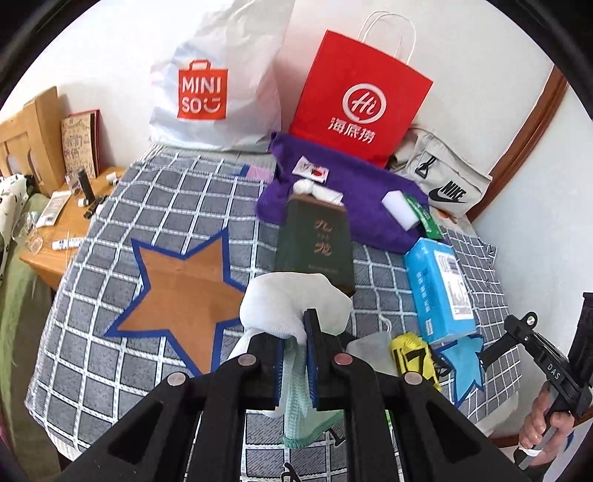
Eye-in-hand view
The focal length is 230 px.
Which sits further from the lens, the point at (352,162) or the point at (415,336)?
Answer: The point at (352,162).
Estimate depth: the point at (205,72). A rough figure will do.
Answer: 0.22 m.
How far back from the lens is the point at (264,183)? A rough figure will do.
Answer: 0.36 m.
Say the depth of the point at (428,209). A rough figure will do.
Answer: 0.43 m.
